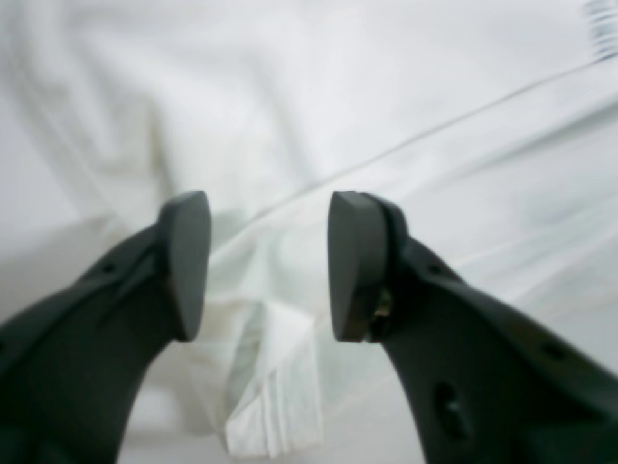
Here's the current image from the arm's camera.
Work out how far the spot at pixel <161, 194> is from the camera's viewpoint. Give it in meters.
Maybe 0.169 meters.
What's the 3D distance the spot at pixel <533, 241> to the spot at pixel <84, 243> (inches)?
Somewhere around 8.8 inches.
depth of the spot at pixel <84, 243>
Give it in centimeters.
The depth is 18.0 centimeters.
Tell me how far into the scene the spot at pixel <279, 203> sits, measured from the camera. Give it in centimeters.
Approximately 16.4 centimeters.
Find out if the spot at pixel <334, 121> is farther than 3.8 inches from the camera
yes
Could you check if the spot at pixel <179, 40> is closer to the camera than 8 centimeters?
no
